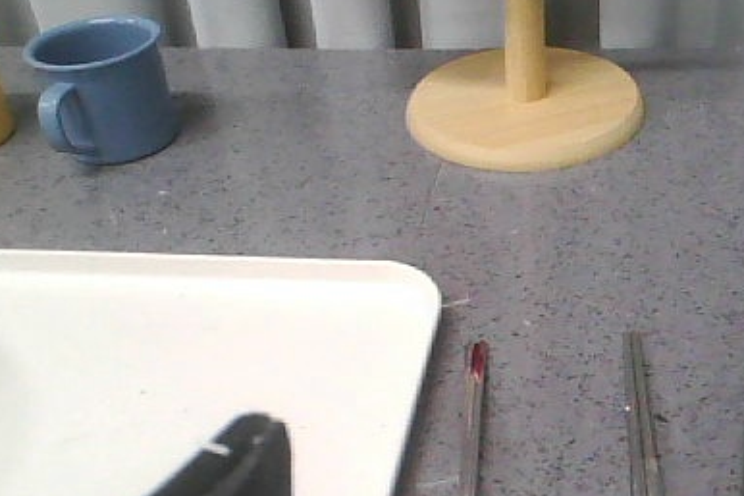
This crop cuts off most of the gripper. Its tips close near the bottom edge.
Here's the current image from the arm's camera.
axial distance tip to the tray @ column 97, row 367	0.27 m
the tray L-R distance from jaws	0.18 m left
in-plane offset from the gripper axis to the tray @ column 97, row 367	0.18 m left, 0.14 m down
